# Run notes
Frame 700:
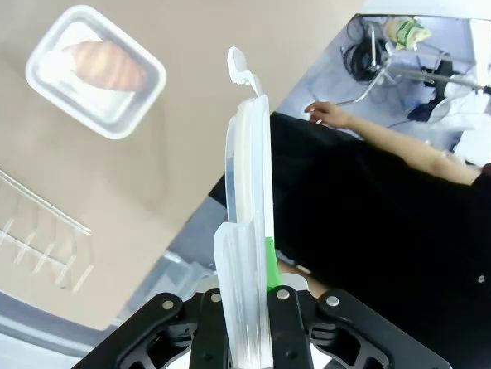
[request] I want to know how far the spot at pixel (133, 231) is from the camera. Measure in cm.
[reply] 53.8
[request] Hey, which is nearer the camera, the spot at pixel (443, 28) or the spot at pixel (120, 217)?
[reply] spot at pixel (120, 217)
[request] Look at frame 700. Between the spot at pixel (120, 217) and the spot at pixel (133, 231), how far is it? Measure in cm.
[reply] 4.1
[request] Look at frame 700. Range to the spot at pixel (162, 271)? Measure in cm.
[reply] 156.6
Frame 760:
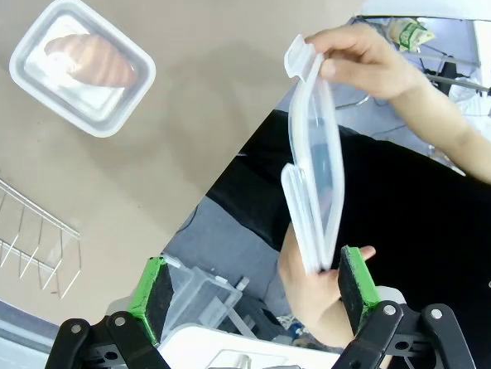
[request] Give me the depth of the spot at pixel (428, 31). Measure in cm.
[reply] 166.4
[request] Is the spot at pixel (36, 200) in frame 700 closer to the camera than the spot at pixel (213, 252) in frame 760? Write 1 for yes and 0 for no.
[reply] 1
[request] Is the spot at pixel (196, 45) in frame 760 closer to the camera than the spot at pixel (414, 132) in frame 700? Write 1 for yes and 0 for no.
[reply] 1
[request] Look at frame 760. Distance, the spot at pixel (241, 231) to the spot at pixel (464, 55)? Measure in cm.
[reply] 206.5
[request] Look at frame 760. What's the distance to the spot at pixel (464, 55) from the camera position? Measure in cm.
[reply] 164.1
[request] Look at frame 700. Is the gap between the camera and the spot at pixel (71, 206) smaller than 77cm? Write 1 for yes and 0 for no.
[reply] 1
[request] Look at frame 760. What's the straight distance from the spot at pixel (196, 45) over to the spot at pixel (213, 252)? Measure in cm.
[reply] 151.3
